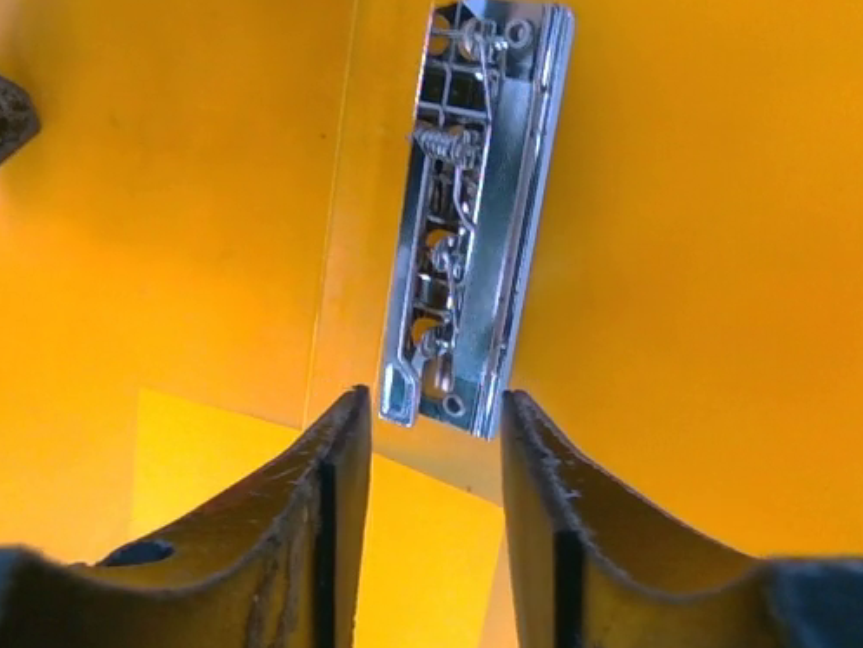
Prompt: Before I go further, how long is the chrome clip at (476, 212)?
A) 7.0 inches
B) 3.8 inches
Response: B)

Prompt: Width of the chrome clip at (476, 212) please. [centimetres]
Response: 3.1 centimetres

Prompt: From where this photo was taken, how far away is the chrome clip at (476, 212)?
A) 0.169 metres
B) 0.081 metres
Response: A)

